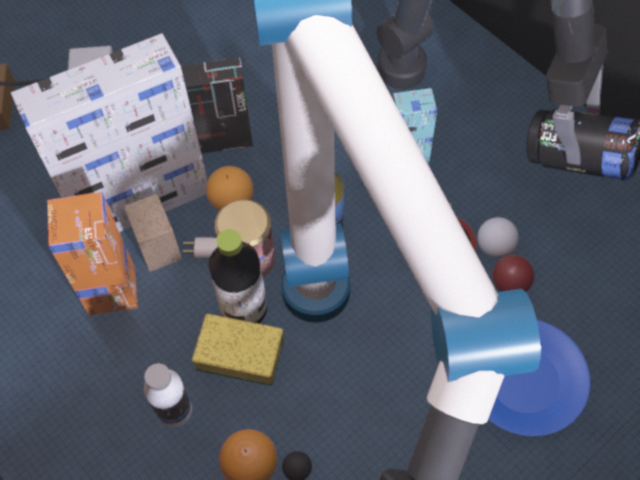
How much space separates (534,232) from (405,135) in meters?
0.61

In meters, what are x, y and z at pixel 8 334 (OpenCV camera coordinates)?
(-0.429, 0.130, 1.277)

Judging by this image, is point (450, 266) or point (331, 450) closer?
point (450, 266)

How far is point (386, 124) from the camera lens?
0.78 m

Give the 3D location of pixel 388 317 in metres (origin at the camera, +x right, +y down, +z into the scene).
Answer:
(0.094, 0.107, 1.278)

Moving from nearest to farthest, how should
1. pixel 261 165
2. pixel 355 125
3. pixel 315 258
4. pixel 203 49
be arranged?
pixel 355 125 < pixel 315 258 < pixel 261 165 < pixel 203 49

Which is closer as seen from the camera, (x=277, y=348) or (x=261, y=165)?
(x=277, y=348)

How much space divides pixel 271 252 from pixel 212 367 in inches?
6.99

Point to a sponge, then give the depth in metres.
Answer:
[238, 349], 1.220 metres

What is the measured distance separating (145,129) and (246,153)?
0.25 m

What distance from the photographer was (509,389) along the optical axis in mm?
1221

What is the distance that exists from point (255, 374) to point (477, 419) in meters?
0.46

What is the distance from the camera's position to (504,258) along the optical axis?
1266 mm

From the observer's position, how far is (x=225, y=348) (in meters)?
1.22

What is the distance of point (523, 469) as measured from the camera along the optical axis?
117.4 cm

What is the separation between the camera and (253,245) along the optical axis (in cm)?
121.5

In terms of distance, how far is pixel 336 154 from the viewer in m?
1.41

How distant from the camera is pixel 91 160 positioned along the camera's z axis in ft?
3.90
